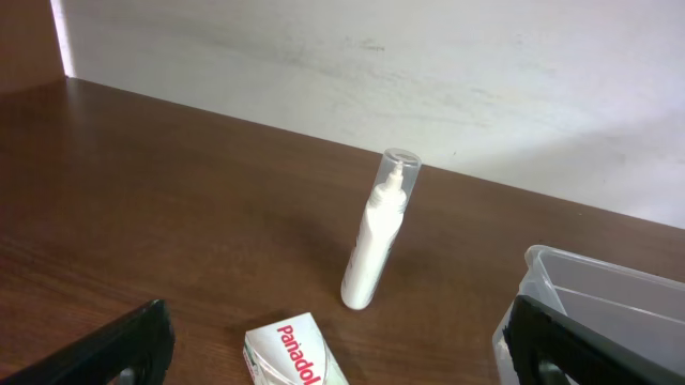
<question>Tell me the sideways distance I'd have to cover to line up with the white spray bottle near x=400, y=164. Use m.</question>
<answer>Maybe 0.042 m to the right.</answer>
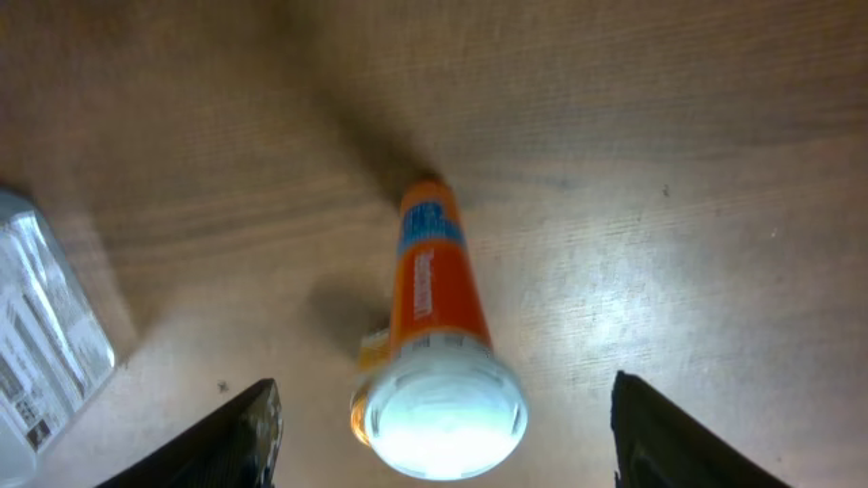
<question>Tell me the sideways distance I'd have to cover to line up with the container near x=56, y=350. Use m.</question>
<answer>Maybe 0.173 m to the left.</answer>
